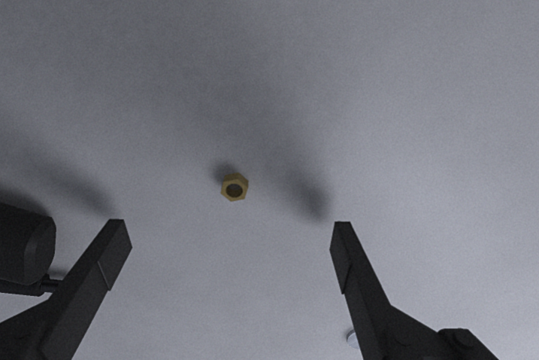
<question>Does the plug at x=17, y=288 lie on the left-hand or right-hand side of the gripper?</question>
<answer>Left</answer>
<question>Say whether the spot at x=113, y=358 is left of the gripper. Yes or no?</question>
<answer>Yes</answer>
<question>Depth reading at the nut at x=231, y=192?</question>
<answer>11.4 centimetres</answer>
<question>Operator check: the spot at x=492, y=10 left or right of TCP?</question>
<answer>Right</answer>
